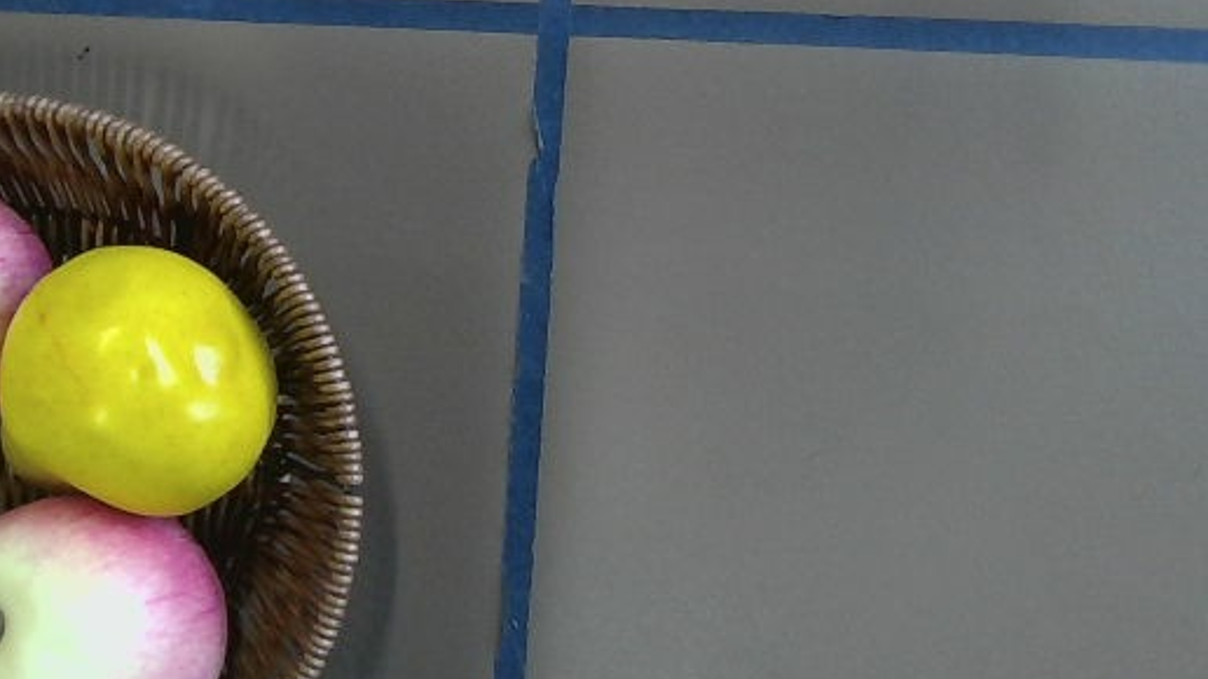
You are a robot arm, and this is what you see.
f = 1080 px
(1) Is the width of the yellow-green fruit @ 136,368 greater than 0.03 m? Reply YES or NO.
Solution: YES
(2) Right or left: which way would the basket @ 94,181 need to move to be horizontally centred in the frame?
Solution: right
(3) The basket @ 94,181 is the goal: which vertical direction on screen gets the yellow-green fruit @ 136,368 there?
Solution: up
